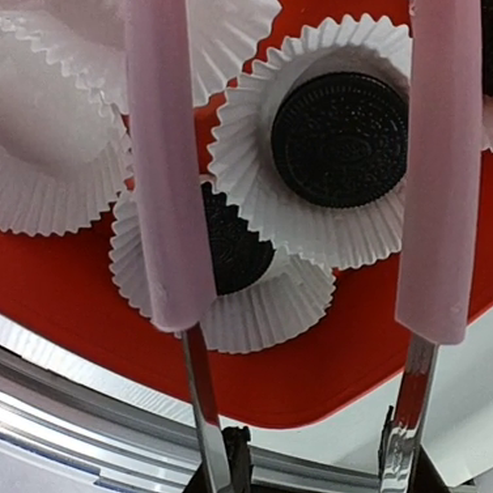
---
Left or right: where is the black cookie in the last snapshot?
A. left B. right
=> B.
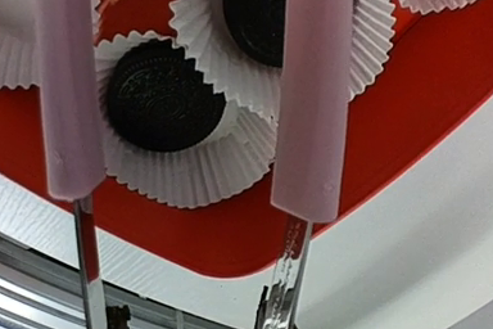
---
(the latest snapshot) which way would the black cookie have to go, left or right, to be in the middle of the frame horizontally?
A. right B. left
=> A.
